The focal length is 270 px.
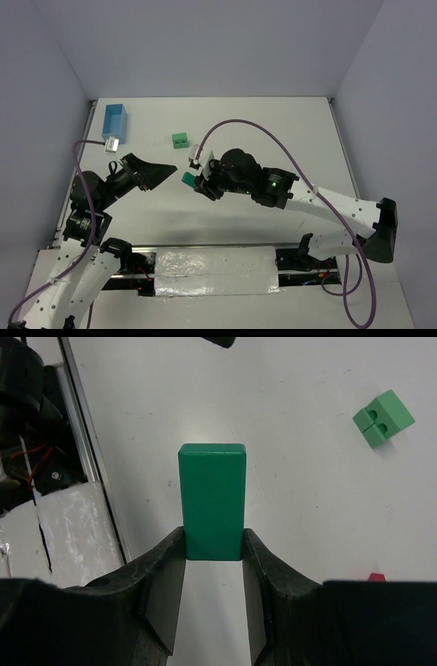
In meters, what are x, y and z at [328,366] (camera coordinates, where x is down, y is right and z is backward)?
(-0.227, 0.179, -0.456)

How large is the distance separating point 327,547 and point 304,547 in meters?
0.034

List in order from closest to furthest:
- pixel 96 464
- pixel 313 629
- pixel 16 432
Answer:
1. pixel 313 629
2. pixel 16 432
3. pixel 96 464

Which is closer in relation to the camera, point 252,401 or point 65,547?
point 65,547

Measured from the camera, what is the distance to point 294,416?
17.05 inches

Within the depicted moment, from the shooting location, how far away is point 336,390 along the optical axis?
448 millimetres

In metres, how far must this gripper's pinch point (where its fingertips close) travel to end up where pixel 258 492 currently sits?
0.263

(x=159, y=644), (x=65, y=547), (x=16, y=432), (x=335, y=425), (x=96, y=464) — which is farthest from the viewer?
(x=335, y=425)

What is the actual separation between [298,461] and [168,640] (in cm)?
36.2

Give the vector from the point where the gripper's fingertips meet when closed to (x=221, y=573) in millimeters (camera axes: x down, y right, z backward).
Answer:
(85, 2, -228)

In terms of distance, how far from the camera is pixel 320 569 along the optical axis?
38.6 cm

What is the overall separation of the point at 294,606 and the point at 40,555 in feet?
1.379

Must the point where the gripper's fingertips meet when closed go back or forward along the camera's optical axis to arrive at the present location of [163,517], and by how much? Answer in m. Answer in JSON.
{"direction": "forward", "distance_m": 0.240}

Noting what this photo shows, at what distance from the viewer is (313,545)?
0.392m

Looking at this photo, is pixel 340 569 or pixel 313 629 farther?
pixel 340 569

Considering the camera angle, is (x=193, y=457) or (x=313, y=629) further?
(x=193, y=457)

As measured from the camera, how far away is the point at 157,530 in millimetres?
385

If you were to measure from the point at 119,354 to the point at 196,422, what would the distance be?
0.177 metres

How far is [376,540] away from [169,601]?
1.269 feet

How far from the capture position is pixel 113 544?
37.2 cm

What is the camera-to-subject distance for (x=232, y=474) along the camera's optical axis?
0.398 ft

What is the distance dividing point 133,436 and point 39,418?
0.123m

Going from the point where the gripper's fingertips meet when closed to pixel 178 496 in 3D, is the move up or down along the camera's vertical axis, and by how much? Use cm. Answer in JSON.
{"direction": "up", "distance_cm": 2.4}

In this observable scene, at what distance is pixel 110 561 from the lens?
0.367m

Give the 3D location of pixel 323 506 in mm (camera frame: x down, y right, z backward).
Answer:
(11, 150, -405)

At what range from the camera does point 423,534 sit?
40.4 cm

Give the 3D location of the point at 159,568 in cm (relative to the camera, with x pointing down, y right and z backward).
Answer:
(2.3, -2.2, -9.0)
